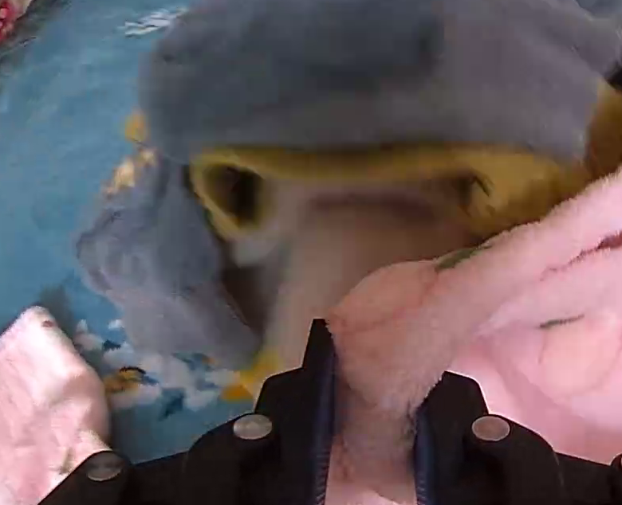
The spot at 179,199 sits 21.1 cm from the camera.
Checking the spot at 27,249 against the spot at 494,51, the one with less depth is the spot at 494,51.
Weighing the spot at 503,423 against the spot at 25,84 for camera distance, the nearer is the spot at 503,423.
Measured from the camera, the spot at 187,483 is 6.8 cm away.
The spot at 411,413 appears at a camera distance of 9.3 cm.
